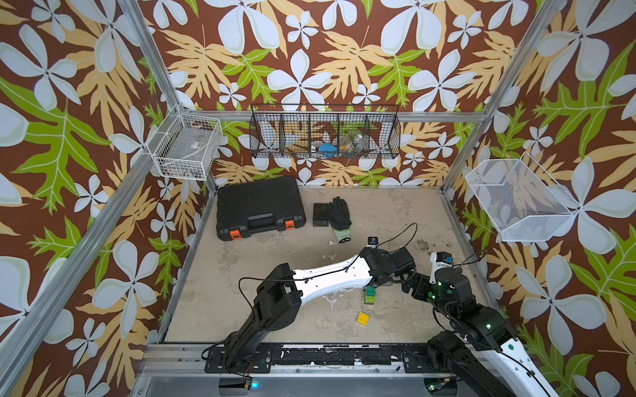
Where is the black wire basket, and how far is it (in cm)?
(282, 131), 98.5 cm
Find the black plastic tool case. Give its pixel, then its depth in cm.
(263, 205), 108.5 cm
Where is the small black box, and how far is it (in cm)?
(321, 213), 109.3 cm
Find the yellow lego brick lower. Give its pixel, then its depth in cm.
(363, 319), 81.9 cm
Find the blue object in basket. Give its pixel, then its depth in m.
(329, 151), 0.954 m
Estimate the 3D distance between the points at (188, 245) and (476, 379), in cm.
107.8
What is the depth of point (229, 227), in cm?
98.2
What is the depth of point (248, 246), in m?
1.011
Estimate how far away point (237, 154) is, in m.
1.110
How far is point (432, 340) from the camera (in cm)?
68.5
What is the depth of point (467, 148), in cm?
106.5
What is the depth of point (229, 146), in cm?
107.8
